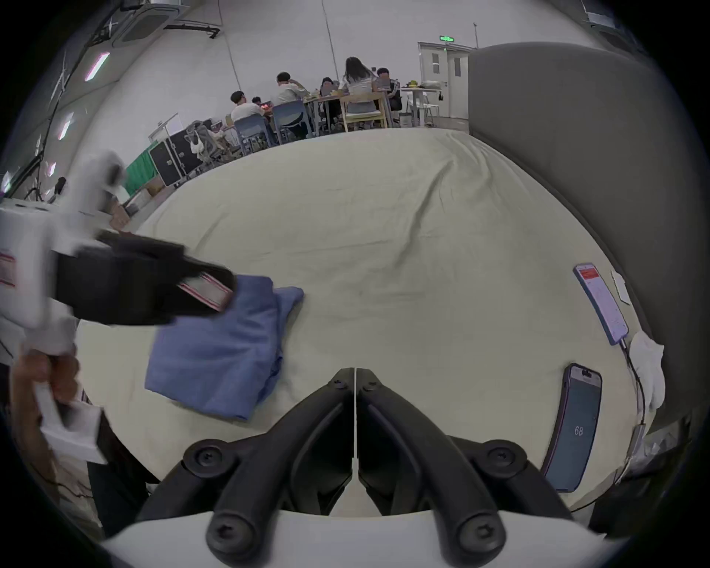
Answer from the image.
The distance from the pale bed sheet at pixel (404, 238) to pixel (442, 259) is 3.0 inches.
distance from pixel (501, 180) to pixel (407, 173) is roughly 11.1 inches
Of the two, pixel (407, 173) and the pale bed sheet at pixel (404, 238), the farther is pixel (407, 173).
